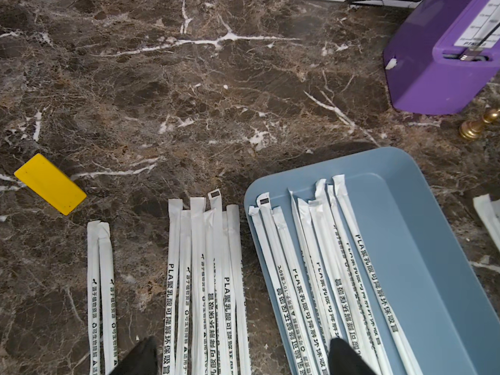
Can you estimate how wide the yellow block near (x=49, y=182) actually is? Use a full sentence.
The width across the yellow block near (x=49, y=182) works out to 31 millimeters.
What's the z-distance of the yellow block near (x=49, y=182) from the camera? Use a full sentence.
The scene depth at the yellow block near (x=49, y=182) is 256 millimeters.
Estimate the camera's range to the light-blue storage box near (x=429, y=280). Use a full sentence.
Seen from the camera, the light-blue storage box near (x=429, y=280) lies at a depth of 261 millimeters.
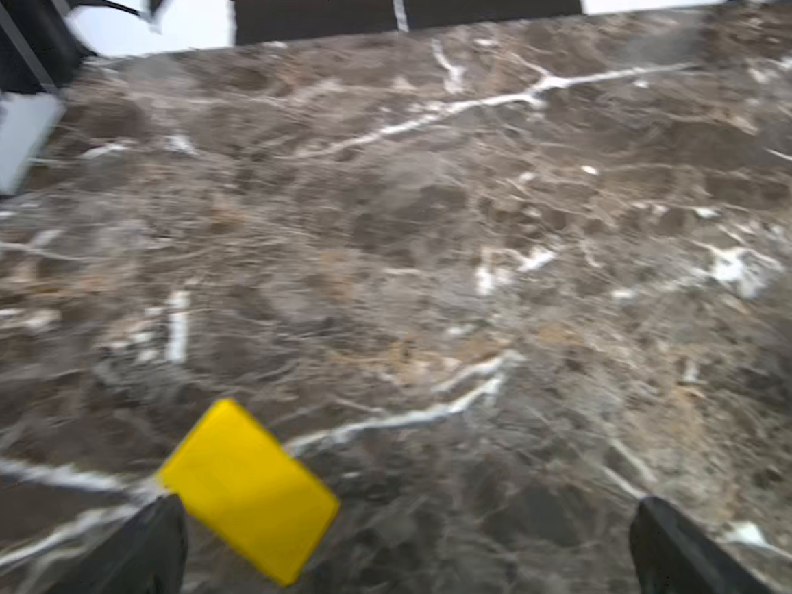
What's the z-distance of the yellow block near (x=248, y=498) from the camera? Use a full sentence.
The scene depth at the yellow block near (x=248, y=498) is 150 millimeters.
